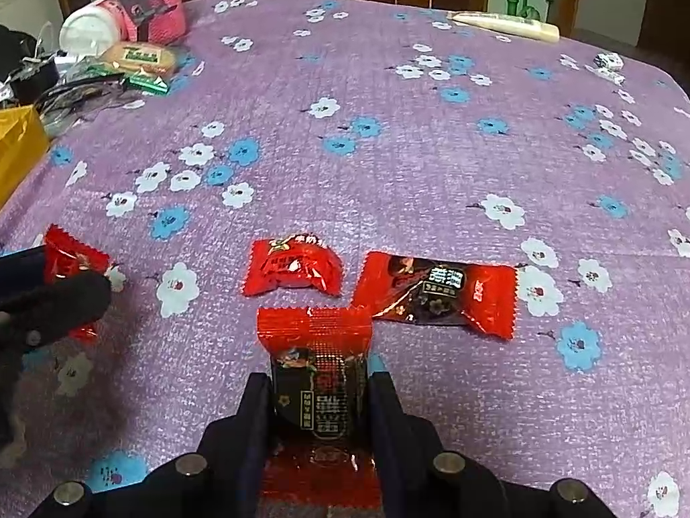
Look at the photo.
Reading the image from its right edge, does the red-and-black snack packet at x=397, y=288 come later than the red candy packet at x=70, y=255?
no
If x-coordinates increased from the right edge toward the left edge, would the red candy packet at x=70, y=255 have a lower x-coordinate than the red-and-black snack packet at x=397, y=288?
no
